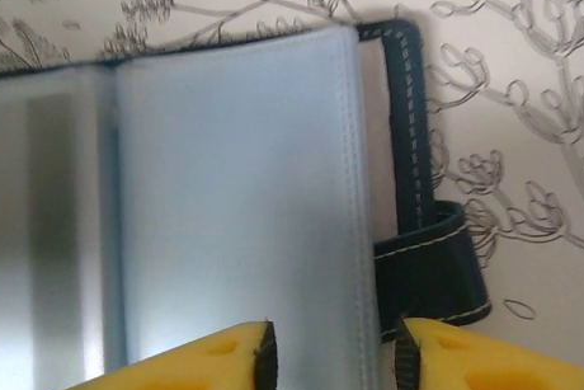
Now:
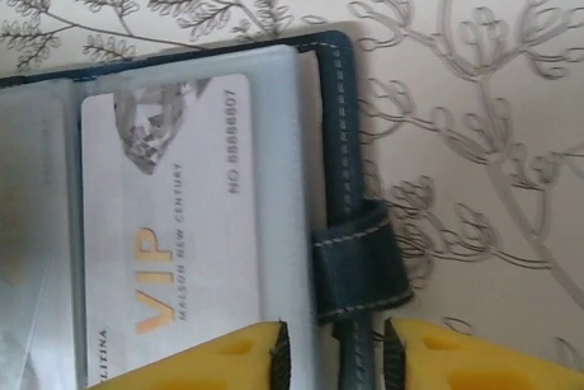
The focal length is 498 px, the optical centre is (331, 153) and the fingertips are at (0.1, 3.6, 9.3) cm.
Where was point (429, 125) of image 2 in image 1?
[504, 98]
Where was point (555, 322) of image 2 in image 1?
out of view
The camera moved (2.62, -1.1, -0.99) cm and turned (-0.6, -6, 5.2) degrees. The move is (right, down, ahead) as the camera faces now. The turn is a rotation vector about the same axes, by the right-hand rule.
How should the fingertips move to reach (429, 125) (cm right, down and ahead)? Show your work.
Same point in image 1: (504, 98)
Lens distortion: small
Corrected for the turn = (504, 98) rotated by (0.6, 6, -5.2) degrees = (559, 72)
Disparity in x = 559 - 429 = 130 px
Pixels from centre = 559 - 331 = 228 px
Depth = (focal length · move right - pixels from centre · move ahead) / disparity = (498 · 2.62 - 228 · (-0.99)) / 130 = (1304.76 - (-225.72)) / 130 = 1530.48 / 130 = 11.8 cm
Right of the camera = (x - centre x) · depth / focal length = (429 - 331) · 11.8 / 498 = 2.3 cm
Down from the camera = (y - centre y) · depth / focal length = (125 - 153) · 11.8 / 498 = -0.7 cm
Offset = (right, down, depth) - fingertips = (2.3, -0.7, 11.8) - (0.1, 3.6, 9.3) = (2.2, -4.3, 2.5) cm
Between the fingers? no
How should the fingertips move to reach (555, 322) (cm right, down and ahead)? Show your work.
Same point in image 1: out of view, so can't triangulate
Estimated depth ≈ 10.9 cm
Right of the camera = (x - centre x) · depth / focal length = (555 - 331) · 10.9 / 498 = 4.9 cm
Down from the camera = (y - centre y) · depth / focal length = (322 - 153) · 10.9 / 498 = 3.7 cm
Offset = (right, down, depth) - fingertips = (4.9, 3.7, 10.9) - (0.1, 3.6, 9.3) = (4.8, 0.1, 1.6) cm
Between the fingers? maybe
